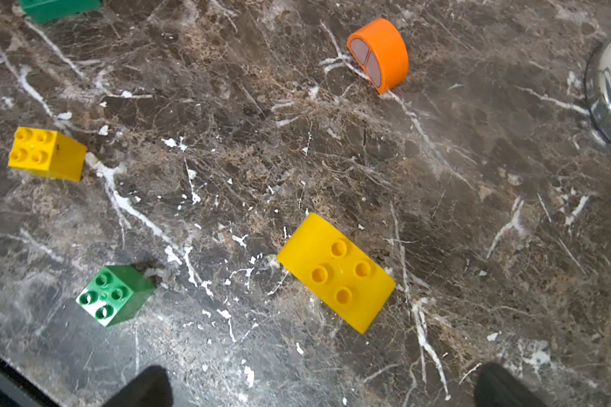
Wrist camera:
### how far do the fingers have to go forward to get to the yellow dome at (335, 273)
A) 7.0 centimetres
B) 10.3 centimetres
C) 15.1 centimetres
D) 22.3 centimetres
A)

